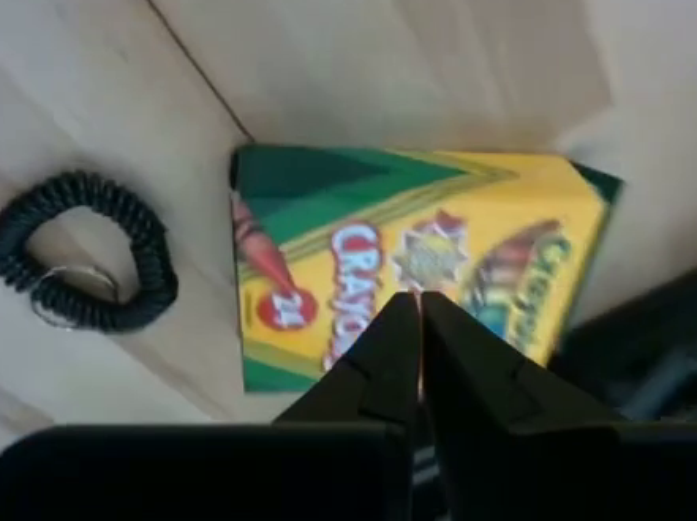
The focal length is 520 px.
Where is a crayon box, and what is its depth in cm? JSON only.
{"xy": [367, 223], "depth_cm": 13.4}
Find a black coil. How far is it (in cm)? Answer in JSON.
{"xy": [71, 190], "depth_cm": 13.9}
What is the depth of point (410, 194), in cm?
13.3
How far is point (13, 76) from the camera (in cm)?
12.8
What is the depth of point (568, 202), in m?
0.139
